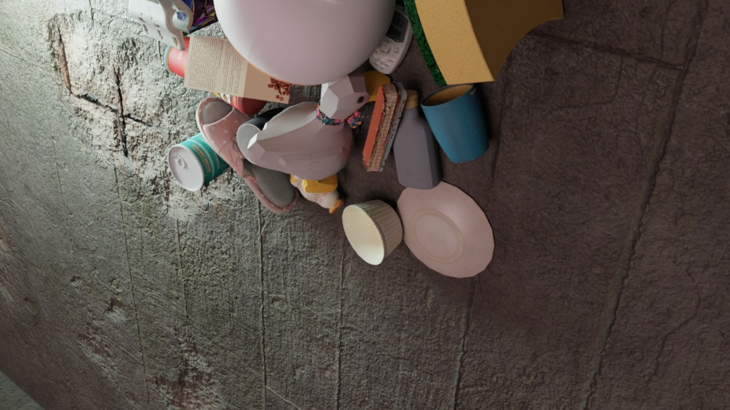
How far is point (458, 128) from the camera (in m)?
1.06
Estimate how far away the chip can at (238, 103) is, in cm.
139.5
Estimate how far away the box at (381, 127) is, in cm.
117.2
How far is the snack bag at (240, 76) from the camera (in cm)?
126.1
